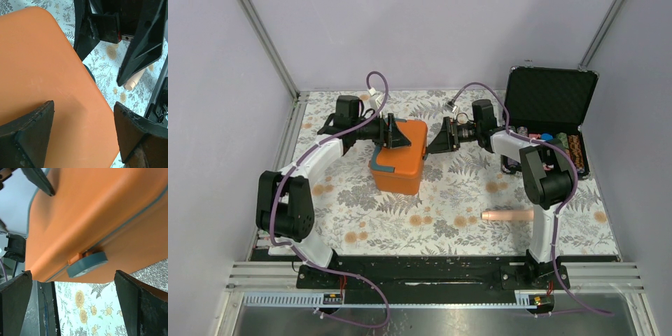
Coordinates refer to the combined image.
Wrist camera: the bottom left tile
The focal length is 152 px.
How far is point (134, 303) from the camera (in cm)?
9.9
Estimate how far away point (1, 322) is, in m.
0.085
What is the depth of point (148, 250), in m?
0.168
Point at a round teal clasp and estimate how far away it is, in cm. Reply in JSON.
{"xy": [87, 264], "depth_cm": 13.6}
